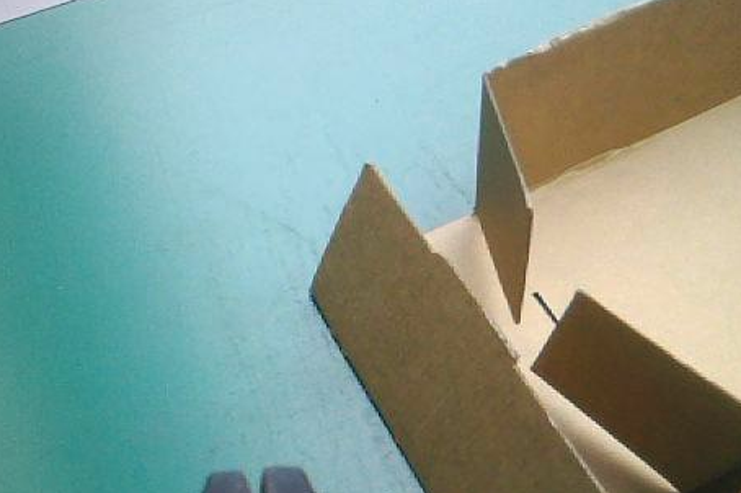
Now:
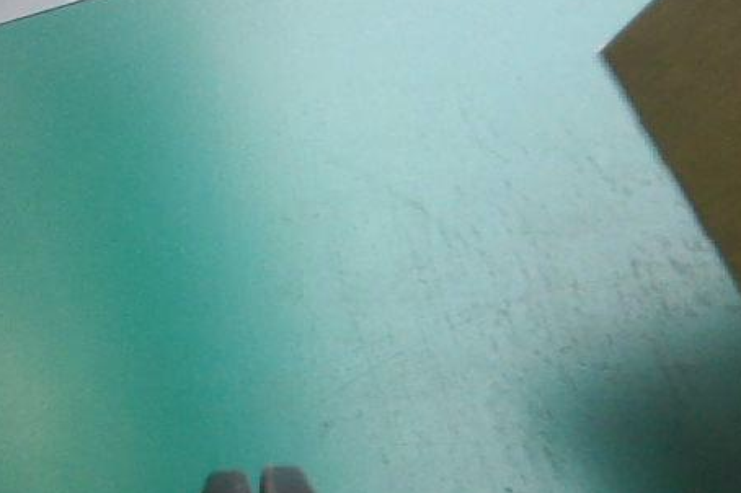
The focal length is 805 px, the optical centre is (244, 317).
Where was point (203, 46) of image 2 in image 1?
[73, 81]
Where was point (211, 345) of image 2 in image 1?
[95, 379]
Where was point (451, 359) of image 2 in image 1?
[328, 375]
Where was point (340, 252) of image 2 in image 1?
[218, 277]
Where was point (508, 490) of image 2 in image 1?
out of view
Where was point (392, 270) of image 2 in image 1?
[269, 292]
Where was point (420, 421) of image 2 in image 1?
[302, 438]
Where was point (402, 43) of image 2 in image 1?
[267, 72]
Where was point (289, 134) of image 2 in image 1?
[163, 165]
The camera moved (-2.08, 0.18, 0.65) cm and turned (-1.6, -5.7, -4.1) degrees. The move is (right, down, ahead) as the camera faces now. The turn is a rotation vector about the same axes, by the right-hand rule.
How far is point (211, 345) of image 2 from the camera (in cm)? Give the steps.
Match in image 1: (95, 379)
Lens distortion: small
With the camera's turn undone = (95, 379) rotated by (1.6, 5.7, 4.1) degrees = (174, 348)
Shift in x = 174 − 211 = -37 px
Pixels from centre = 174 − 244 = -70 px
Depth = (focal length × move right − pixels from centre × move ahead) ÷ shift = (805 × (-2.08) − (-70) × 0.65) ÷ (-37) = (-1674.4 − (-45.5)) ÷ (-37) = -1628.9 ÷ (-37) = 44.0 cm
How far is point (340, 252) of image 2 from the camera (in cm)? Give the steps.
Match in image 1: (218, 277)
Lens distortion: small
With the camera's turn undone = (218, 277) rotated by (1.6, 5.7, 4.1) degrees = (302, 255)
Shift in x = 302 − 340 = -38 px
Pixels from centre = 302 − 244 = 58 px
Depth = (focal length × move right − pixels from centre × move ahead) ÷ shift = (805 × (-2.08) − 58 × 0.65) ÷ (-38) = (-1674.4 − 37.7) ÷ (-38) = -1712.1 ÷ (-38) = 45.1 cm
